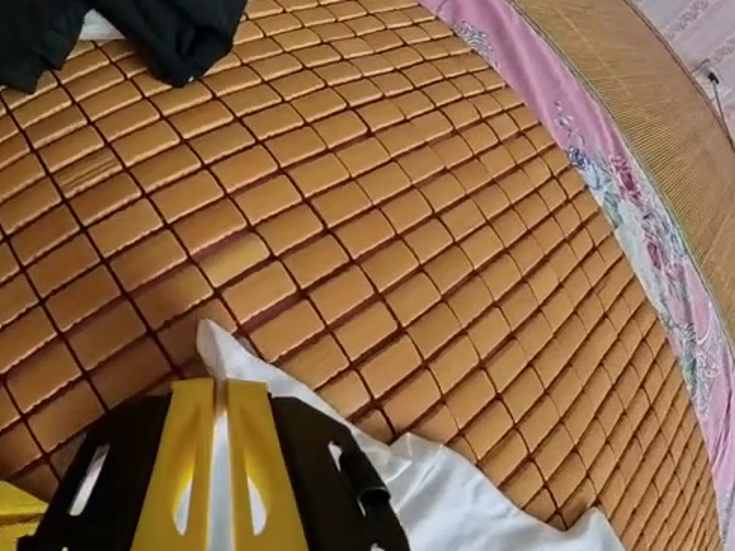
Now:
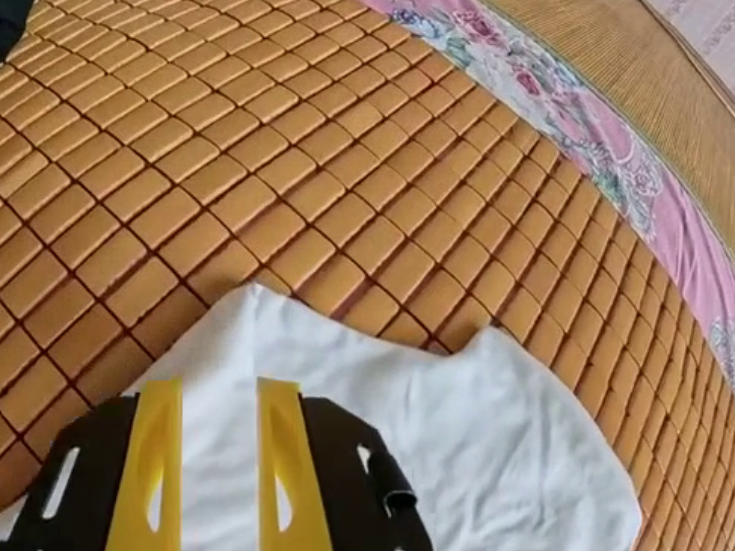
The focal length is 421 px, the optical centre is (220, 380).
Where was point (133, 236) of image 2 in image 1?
[361, 380]
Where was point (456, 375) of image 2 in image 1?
[568, 550]
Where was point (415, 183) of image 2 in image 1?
[573, 363]
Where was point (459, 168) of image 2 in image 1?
[602, 349]
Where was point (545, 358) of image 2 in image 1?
[617, 530]
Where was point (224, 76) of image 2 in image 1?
[444, 197]
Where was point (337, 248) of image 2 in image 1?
[514, 423]
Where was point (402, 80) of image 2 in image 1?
[574, 240]
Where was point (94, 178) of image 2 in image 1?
[324, 296]
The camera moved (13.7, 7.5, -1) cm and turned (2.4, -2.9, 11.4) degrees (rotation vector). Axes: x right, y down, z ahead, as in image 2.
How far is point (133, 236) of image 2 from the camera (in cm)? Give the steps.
Same point in image 1: (361, 380)
Lens distortion: small
Corrected for the turn = (361, 380) rotated by (-2.4, 2.9, -11.4) degrees = (384, 367)
Disparity in x = 384 - 133 = 251 px
Pixels from centre = 384 - 220 = 164 px
Depth = (focal length * move right - pixels from centre * move ahead) / disparity = (421 * 13.7 - 164 * (-1)) / 251 = (5767.7 - (-164)) / 251 = 5931.7 / 251 = 23.6 cm
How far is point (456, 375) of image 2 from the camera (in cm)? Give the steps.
Same point in image 1: (568, 550)
Lens distortion: too large to triangulate
Estimated depth: about 20.9 cm
